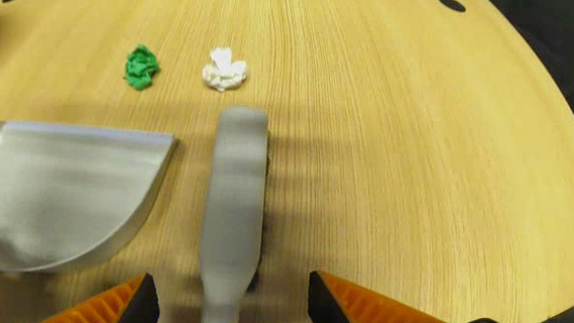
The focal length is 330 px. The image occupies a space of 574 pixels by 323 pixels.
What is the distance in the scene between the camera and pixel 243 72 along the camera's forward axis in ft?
0.92

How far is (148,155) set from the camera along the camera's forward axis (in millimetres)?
231

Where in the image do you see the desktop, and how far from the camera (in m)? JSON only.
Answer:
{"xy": [436, 170], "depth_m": 0.251}

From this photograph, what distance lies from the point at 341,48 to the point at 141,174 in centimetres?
24.0

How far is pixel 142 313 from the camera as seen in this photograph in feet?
0.37

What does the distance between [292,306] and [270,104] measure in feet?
0.59

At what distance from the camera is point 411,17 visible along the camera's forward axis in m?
0.38

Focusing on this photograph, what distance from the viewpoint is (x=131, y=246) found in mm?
194

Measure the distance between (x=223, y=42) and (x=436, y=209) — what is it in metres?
0.27

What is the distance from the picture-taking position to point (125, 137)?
0.23 m

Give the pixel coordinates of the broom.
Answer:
(229, 220)

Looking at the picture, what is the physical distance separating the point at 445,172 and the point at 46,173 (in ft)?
1.09

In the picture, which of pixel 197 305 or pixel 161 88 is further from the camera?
pixel 161 88

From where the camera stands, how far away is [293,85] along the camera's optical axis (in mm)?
285

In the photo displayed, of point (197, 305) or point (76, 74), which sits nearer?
point (197, 305)

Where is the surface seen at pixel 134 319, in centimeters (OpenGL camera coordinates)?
(-5.6, -7.3, -10.3)

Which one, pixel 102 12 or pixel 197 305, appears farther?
pixel 102 12

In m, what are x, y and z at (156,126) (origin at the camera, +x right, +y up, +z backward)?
(-0.106, 0.032, -0.246)

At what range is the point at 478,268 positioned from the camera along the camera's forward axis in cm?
21.2
